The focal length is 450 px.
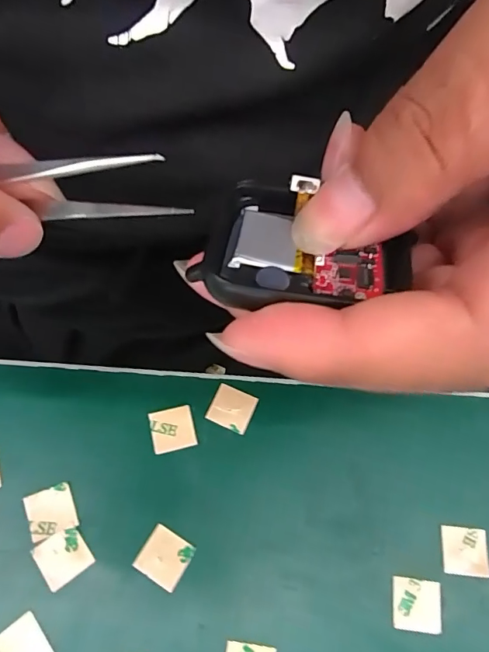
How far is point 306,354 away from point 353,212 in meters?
0.035

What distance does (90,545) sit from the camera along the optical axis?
0.144m

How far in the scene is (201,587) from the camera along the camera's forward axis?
141 millimetres

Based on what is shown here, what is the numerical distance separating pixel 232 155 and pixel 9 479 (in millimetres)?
159

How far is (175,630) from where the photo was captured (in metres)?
0.135

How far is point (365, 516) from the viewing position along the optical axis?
0.507 feet

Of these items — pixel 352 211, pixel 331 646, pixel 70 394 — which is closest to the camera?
pixel 352 211

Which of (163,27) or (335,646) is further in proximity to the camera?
(163,27)

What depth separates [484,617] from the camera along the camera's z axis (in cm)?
14.4

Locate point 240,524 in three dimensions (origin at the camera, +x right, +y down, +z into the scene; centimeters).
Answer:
(-0.1, 6.8, 14.9)

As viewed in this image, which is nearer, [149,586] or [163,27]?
[149,586]

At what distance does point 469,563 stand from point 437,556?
10mm

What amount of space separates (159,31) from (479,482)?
0.683ft

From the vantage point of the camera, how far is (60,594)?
0.452ft

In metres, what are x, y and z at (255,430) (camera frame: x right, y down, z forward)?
(0.004, 0.039, 0.165)

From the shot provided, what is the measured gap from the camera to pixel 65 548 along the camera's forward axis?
0.143m

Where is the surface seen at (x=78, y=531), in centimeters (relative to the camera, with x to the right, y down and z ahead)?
(-5.6, 6.9, 14.6)

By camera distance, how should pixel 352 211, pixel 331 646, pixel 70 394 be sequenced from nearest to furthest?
pixel 352 211
pixel 331 646
pixel 70 394

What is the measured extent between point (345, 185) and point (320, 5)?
0.104 metres

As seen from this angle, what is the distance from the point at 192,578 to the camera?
14.2cm

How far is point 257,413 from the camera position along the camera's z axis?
0.168 m

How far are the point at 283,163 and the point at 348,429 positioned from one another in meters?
0.122
